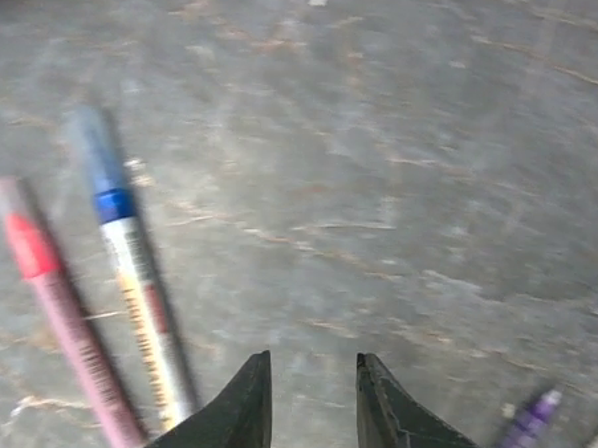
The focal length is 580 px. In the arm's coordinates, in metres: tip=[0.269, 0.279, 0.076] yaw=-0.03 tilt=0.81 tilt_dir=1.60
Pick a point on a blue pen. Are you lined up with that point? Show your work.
Blue pen: pixel (122, 231)
Where the gripper would land if lowered vertically: (328, 331)
Error right in the picture ≈ -0.074 m
Error up in the picture ≈ 0.037 m
Picture right, in the arm's axes = (cos(yaw), sin(yaw)) = (cos(-0.03), sin(-0.03)) = (1.000, -0.030)
Picture up, in the arm's axes = (-sin(yaw), cos(yaw)) = (0.030, 1.000)
Move = error right × picture right + error up × picture up = -0.074 × (1.000, -0.030) + 0.037 × (0.030, 1.000) = (-0.073, 0.039) m
Goal = tip + move = (0.269, 0.279) + (-0.073, 0.039) = (0.196, 0.318) m
Length of the move = √((-0.073)² + 0.039²) = 0.083 m
Lined up (within 0.02 m)? 0.083 ≥ 0.02, so no
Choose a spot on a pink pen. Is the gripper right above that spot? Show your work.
Pink pen: pixel (32, 248)
Where the gripper would land if lowered vertically: (328, 331)
Error right in the picture ≈ -0.109 m
Error up in the picture ≈ 0.031 m
Picture right, in the arm's axes = (cos(yaw), sin(yaw)) = (cos(-0.03), sin(-0.03)) = (1.000, -0.030)
Picture up, in the arm's axes = (-sin(yaw), cos(yaw)) = (0.030, 1.000)
Move = error right × picture right + error up × picture up = -0.109 × (1.000, -0.030) + 0.031 × (0.030, 1.000) = (-0.108, 0.034) m
Goal = tip + move = (0.269, 0.279) + (-0.108, 0.034) = (0.161, 0.313) m
Length of the move = √((-0.108)² + 0.034²) = 0.113 m
Lined up (within 0.02 m)? 0.113 ≥ 0.02, so no
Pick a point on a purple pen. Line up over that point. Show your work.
Purple pen: pixel (532, 418)
Where the gripper would land if lowered vertically: (328, 331)
Error right in the picture ≈ 0.076 m
Error up in the picture ≈ -0.033 m
Picture right, in the arm's axes = (cos(yaw), sin(yaw)) = (cos(-0.03), sin(-0.03)) = (1.000, -0.030)
Picture up, in the arm's axes = (-sin(yaw), cos(yaw)) = (0.030, 1.000)
Move = error right × picture right + error up × picture up = 0.076 × (1.000, -0.030) + (-0.033) × (0.030, 1.000) = (0.075, -0.035) m
Goal = tip + move = (0.269, 0.279) + (0.075, -0.035) = (0.344, 0.244) m
Length of the move = √(0.075² + (-0.035)²) = 0.083 m
Already lined up (within 0.02 m)? 0.083 ≥ 0.02, so no
